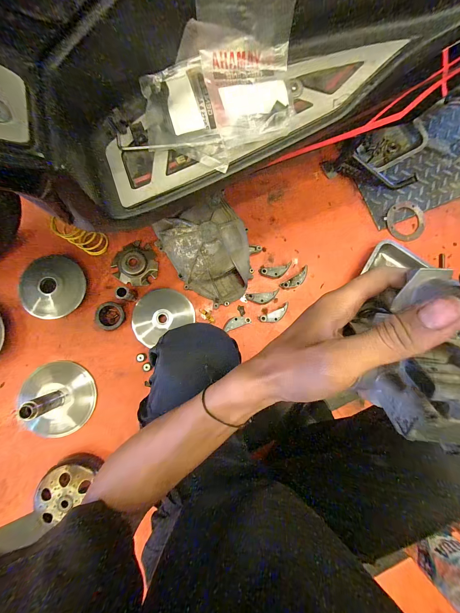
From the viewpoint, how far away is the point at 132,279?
599 mm

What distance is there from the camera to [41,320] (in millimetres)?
586

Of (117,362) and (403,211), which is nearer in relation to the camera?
(117,362)

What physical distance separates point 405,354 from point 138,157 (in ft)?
1.081

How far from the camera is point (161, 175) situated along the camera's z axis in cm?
27.6

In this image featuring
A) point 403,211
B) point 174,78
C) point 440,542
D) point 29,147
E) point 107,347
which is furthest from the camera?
point 403,211

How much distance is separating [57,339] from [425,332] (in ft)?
2.431

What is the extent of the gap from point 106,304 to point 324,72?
0.603 meters

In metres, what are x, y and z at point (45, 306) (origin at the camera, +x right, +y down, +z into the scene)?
(-0.483, 0.000, 0.588)

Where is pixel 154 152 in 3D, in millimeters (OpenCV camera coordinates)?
(-92, -186, 271)

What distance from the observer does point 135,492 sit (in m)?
0.208

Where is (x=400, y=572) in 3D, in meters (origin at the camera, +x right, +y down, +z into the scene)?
(0.495, 0.773, 0.653)

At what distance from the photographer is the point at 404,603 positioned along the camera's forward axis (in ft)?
2.025

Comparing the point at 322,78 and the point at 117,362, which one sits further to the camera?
the point at 117,362

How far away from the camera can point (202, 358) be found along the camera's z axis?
0.255 metres

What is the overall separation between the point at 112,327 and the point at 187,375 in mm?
427

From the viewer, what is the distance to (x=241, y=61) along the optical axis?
0.848 ft

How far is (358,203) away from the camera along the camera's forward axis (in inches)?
26.23

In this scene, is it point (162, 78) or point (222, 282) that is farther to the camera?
point (222, 282)

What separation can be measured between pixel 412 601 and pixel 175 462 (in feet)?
3.150

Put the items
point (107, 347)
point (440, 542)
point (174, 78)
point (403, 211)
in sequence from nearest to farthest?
point (174, 78) < point (440, 542) < point (107, 347) < point (403, 211)

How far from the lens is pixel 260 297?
2.007ft

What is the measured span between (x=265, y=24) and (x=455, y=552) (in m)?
0.809
